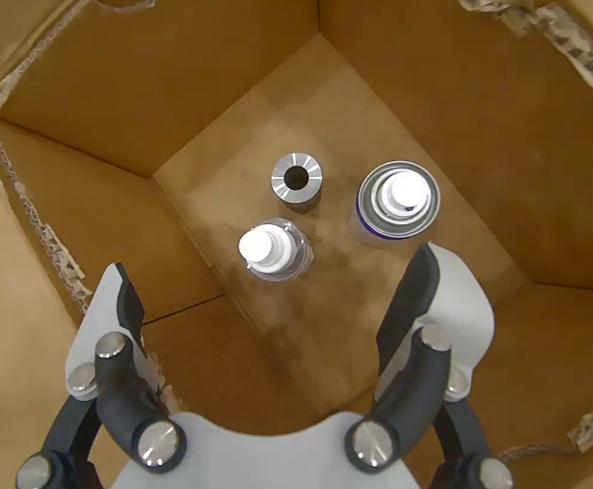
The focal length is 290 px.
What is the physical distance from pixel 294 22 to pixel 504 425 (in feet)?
1.026

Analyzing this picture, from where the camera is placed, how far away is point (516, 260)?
9.41 inches

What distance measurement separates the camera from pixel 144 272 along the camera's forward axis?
0.595 feet

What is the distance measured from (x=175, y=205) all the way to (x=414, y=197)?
0.758ft

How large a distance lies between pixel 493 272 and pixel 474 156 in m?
0.106

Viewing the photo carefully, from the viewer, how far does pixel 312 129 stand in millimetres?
268

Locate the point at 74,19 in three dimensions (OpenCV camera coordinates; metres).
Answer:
(-0.116, -0.118, 0.134)

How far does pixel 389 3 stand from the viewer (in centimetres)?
16.5

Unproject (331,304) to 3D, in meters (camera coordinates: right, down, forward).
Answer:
(0.031, 0.057, 0.264)

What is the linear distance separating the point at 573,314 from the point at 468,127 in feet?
0.428

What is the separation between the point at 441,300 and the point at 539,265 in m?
0.193

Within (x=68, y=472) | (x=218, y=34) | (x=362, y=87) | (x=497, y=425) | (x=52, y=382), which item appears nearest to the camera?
(x=68, y=472)

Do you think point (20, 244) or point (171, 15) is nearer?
point (20, 244)

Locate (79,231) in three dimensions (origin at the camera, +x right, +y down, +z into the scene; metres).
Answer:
(-0.120, -0.006, 0.151)

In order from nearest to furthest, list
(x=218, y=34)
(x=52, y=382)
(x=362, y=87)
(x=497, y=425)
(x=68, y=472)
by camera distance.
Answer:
(x=68, y=472)
(x=52, y=382)
(x=497, y=425)
(x=218, y=34)
(x=362, y=87)

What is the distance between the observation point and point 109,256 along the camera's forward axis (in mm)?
161

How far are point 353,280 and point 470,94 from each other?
163 millimetres

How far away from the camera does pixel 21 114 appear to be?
0.152m

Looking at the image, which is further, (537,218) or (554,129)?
(537,218)

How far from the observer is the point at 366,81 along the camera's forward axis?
0.256 m

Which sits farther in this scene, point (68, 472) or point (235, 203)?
point (235, 203)

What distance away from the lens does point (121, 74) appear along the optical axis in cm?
17.7

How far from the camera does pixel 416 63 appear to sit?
183 mm
